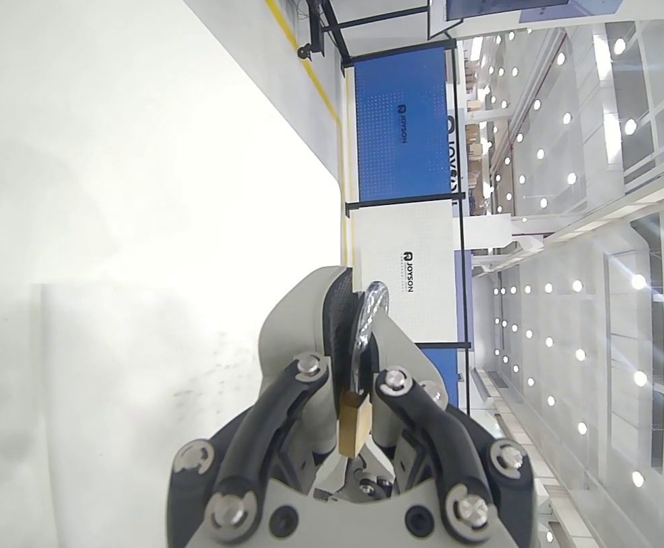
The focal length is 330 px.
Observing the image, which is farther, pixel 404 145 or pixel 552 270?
pixel 552 270

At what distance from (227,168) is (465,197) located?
281.7 cm

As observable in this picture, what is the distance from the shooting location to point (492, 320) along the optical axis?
642.1 centimetres

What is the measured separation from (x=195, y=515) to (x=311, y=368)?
42 mm

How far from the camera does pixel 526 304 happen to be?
6.270 meters

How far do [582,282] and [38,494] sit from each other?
6.285 metres

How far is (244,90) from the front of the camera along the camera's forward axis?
14.56 inches

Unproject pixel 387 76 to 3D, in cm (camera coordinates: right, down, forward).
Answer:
(49.7, -178.0, 296.6)

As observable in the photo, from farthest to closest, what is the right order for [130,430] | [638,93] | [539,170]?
[539,170] → [638,93] → [130,430]

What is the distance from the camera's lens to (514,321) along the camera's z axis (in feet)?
20.599

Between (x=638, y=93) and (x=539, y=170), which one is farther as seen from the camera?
(x=539, y=170)

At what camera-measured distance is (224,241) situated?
12.91 inches

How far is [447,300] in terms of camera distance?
2.767 m

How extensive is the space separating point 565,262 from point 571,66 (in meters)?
3.053

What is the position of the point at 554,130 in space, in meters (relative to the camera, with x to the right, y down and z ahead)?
(3.653, -2.382, 5.057)

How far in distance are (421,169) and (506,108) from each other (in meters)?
4.422

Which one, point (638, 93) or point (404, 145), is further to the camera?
point (638, 93)

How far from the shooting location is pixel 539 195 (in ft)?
18.245

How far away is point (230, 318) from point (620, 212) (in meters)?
5.257

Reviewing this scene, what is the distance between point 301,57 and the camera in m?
2.198

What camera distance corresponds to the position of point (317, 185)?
22.91 inches

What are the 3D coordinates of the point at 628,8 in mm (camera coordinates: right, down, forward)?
(2142, -1958, 2074)

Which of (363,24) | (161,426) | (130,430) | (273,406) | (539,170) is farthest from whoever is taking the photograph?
(539,170)
